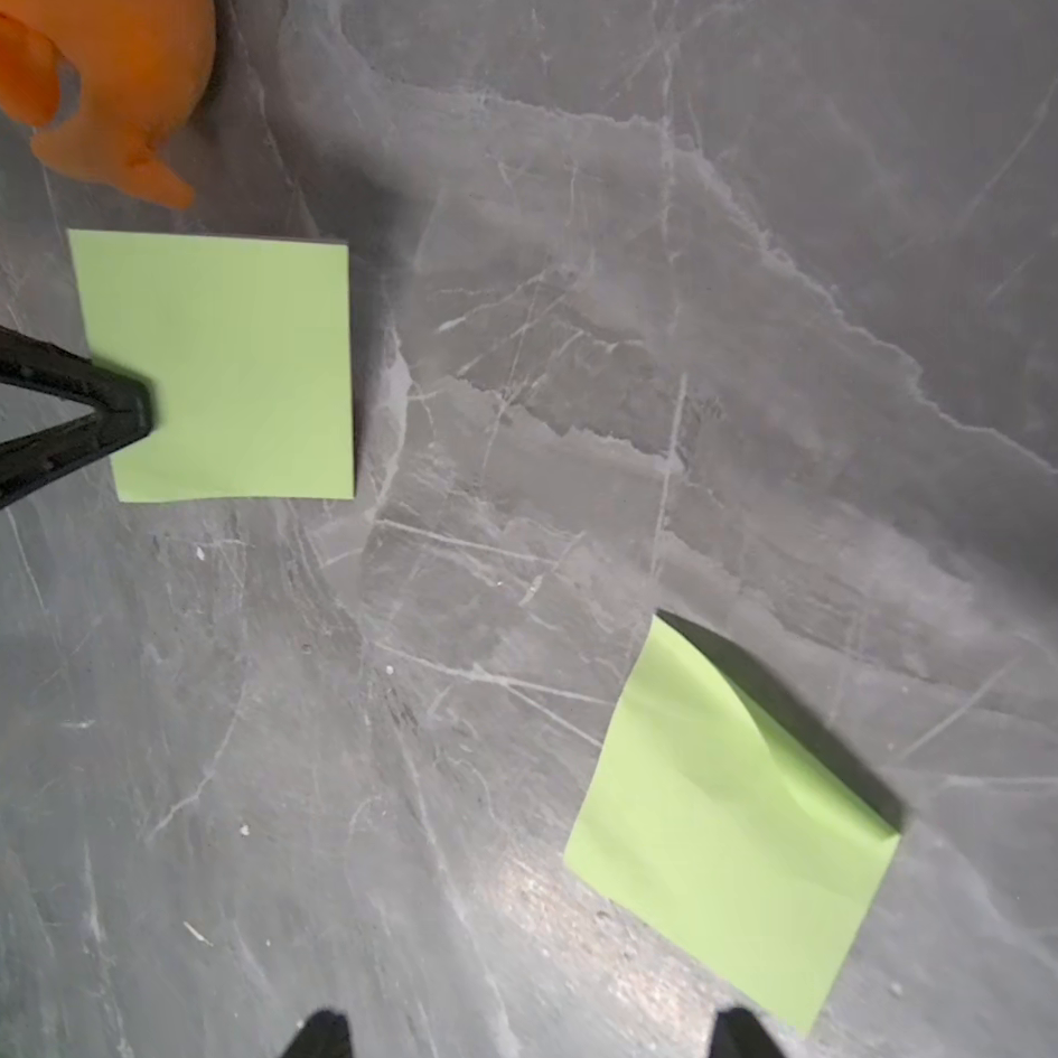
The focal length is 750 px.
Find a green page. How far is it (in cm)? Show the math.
Pixel: (216, 316)
Opposite edges: (115, 366), (349, 362)
Size in pixels = √((349 − 115)² + (366 − 362)²) = 234 px
Physical size ≈ 7.0 cm
Depth = focal length × physical size ÷ size in pixels = 750 × 7.0 ÷ 234 = 22.4 cm
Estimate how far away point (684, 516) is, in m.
0.20
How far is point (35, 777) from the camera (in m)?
0.37
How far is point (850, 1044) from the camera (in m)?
0.18
